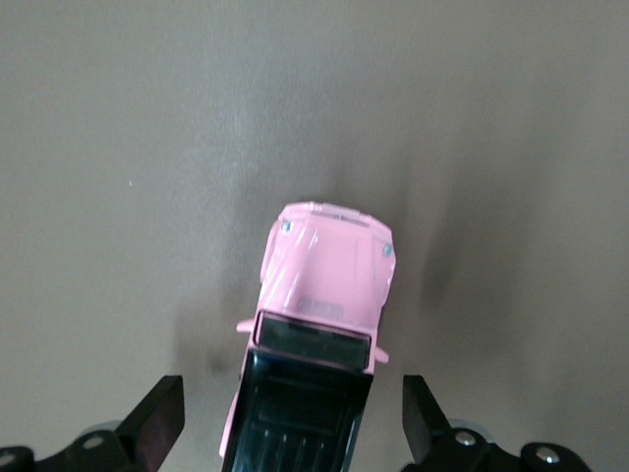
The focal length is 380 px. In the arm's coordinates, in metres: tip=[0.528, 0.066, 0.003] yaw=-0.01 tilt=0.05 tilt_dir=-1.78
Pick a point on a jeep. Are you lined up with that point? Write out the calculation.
Jeep: at (328, 277)
Where the gripper would land: (293, 384)
Error right in the picture ≈ 0.015 m
Error up in the picture ≈ 0.050 m
Picture right, in the arm's axes = (cos(yaw), sin(yaw)) = (cos(-0.01), sin(-0.01)) = (1.000, -0.010)
Picture up, in the arm's axes = (-sin(yaw), cos(yaw)) = (0.010, 1.000)
Move = error right × picture right + error up × picture up = 0.015 × (1.000, -0.010) + 0.050 × (0.010, 1.000) = (0.015, 0.050) m
Goal = tip + move = (0.528, 0.066) + (0.015, 0.050) = (0.543, 0.116) m
Length of the move = √(0.015² + 0.050²) = 0.052 m
Lined up (within 0.02 m)? 0.052 ≥ 0.02, so no
